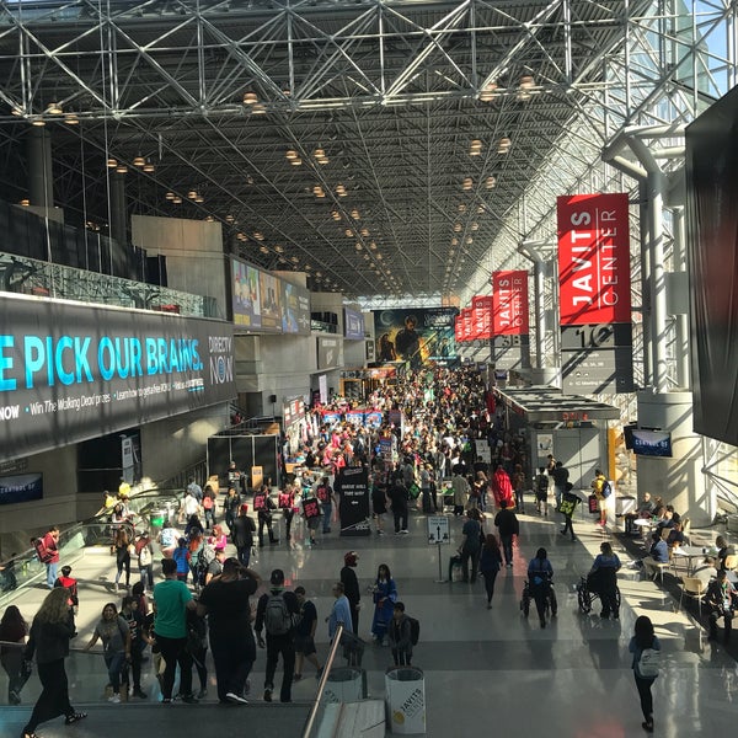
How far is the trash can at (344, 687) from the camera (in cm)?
660.2
